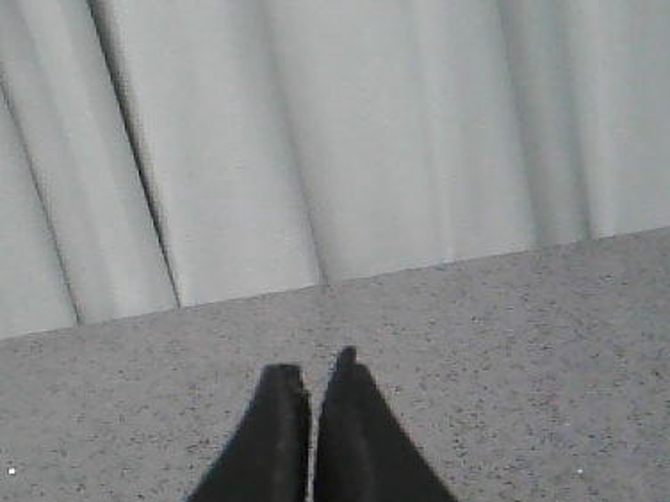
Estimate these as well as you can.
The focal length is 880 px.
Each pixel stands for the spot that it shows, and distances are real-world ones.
Can you measure pixel column 535, row 148 to pixel column 638, row 476? Use a full sentence.
Answer: The distance of pixel column 535, row 148 from pixel column 638, row 476 is about 28.9 cm.
quick q: pixel column 574, row 456 farther from cam than pixel column 177, row 196?
Answer: no
Please verify whether the lens is less than 130 cm from pixel column 138, row 43.
Answer: yes
how about pixel column 535, row 148, is it farther than 150 cm from the camera
Answer: no
